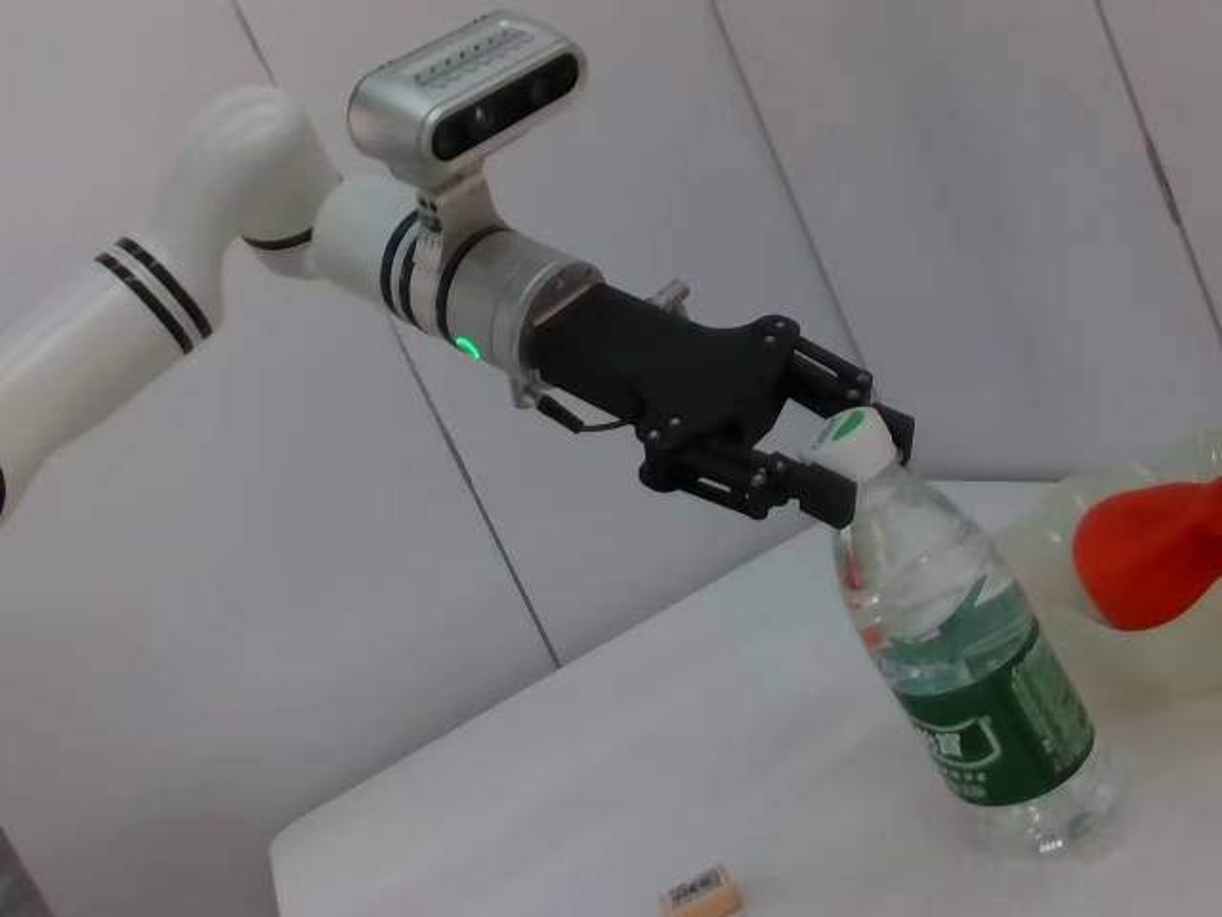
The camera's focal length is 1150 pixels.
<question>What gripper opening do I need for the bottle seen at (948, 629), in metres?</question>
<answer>0.060 metres.</answer>
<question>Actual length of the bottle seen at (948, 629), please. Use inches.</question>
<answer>7.3 inches.</answer>
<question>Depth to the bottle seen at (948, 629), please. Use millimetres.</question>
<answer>418 millimetres.</answer>
